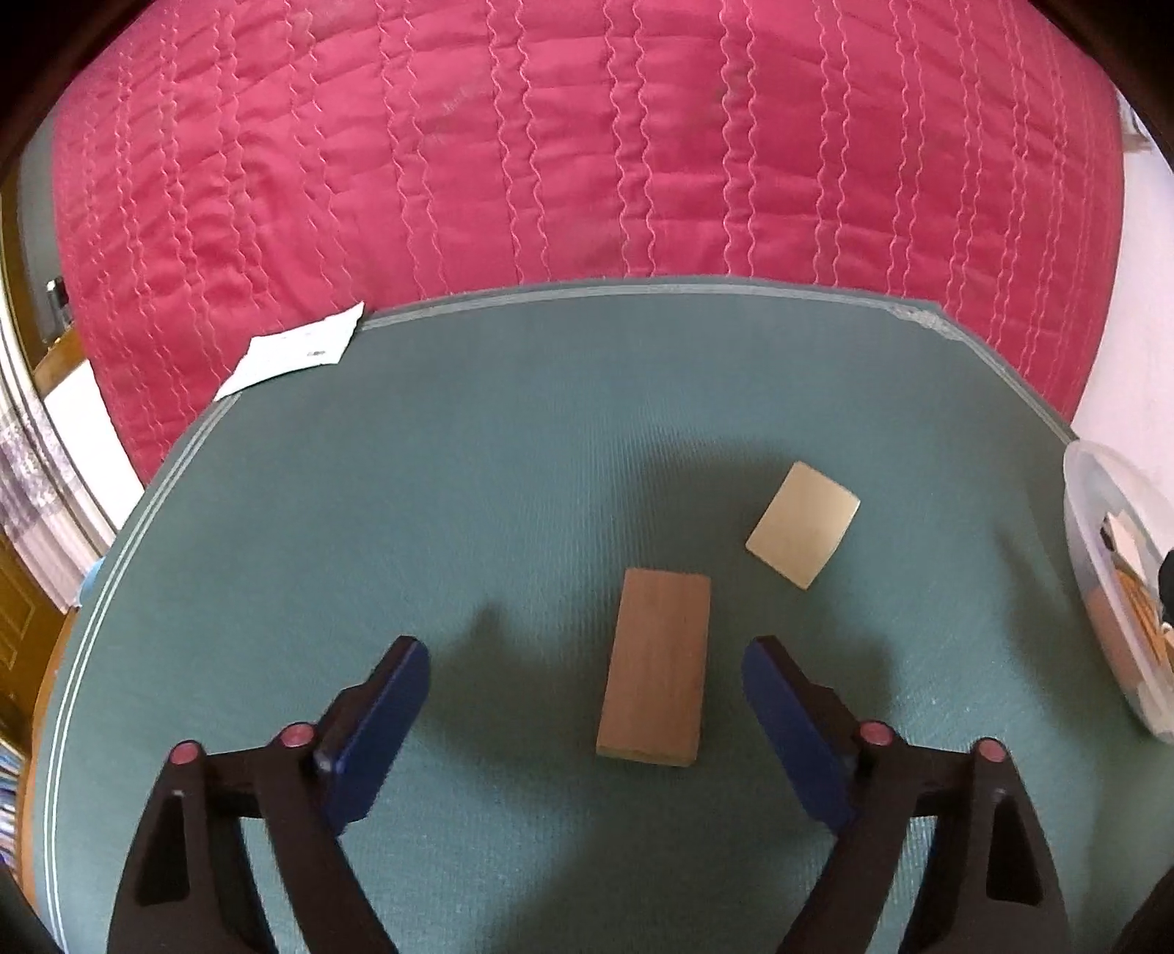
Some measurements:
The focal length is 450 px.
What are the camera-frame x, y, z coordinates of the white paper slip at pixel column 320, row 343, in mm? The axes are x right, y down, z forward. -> -245, -156, 337
